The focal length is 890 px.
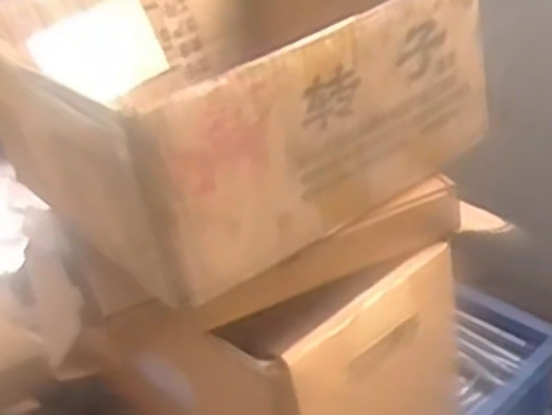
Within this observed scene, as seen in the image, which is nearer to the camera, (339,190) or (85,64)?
(339,190)

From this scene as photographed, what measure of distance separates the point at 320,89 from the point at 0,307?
750mm

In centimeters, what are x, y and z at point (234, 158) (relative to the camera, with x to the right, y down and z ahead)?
(-2.4, -2.9, 55.1)

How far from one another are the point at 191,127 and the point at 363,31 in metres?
0.130

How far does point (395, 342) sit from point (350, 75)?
0.211 metres

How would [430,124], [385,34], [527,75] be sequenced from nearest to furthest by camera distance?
[385,34] → [430,124] → [527,75]

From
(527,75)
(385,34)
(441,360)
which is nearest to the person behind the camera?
(385,34)

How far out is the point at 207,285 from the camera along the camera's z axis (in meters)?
0.580

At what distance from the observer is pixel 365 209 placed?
0.632m

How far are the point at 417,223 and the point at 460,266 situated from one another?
0.638 meters

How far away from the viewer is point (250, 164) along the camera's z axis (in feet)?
1.838

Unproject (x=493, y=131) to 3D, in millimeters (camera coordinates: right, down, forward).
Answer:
(299, -105, 1204)

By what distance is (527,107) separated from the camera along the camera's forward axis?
1167mm

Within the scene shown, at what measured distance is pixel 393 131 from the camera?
0.619 metres

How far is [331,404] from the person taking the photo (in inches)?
24.99

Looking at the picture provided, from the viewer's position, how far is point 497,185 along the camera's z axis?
123.2 centimetres

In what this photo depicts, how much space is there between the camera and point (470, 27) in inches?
24.95

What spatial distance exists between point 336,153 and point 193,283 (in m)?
0.128

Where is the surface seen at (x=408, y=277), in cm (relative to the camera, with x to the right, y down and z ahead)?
(9.8, 5.2, 64.9)

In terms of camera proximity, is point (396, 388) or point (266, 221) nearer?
point (266, 221)

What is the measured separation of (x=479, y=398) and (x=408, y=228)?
0.224 m

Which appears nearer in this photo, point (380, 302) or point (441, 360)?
point (380, 302)

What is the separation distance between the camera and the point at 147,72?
0.804 m
